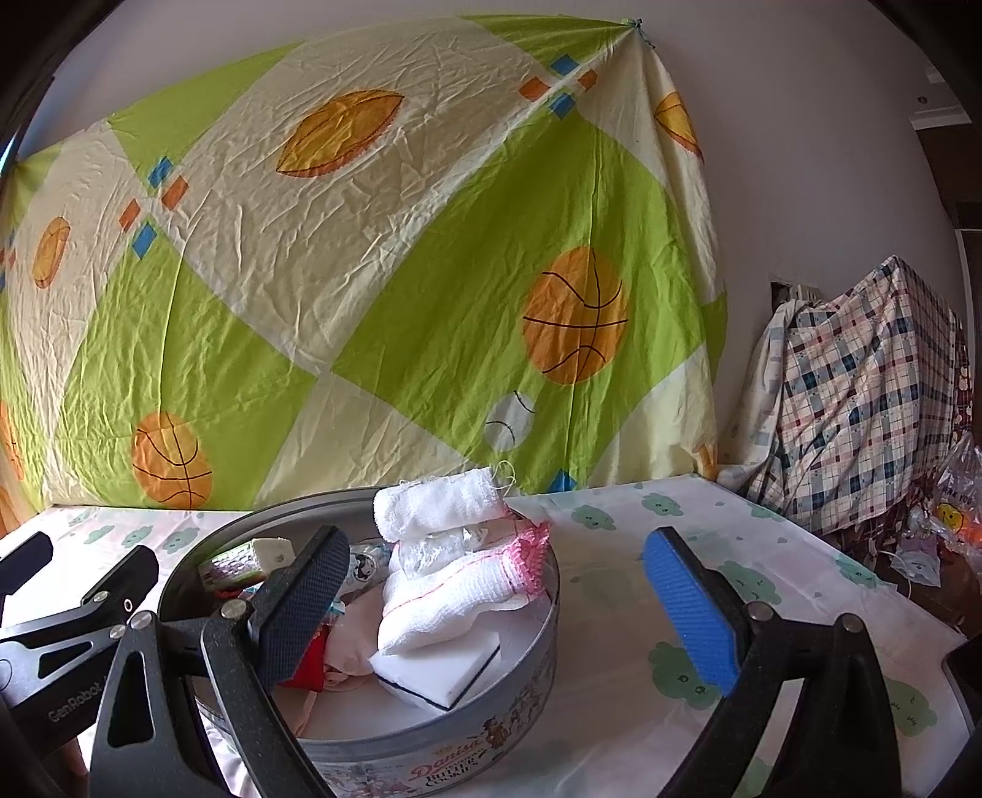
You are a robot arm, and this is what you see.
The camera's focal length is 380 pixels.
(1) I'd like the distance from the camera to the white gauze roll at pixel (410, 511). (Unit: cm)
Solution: 21.7 cm
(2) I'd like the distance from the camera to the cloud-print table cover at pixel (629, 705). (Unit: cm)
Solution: 16.3 cm
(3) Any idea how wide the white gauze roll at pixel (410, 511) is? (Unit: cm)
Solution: 3.3 cm
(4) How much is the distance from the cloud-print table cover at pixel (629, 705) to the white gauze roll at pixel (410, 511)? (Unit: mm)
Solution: 178 mm
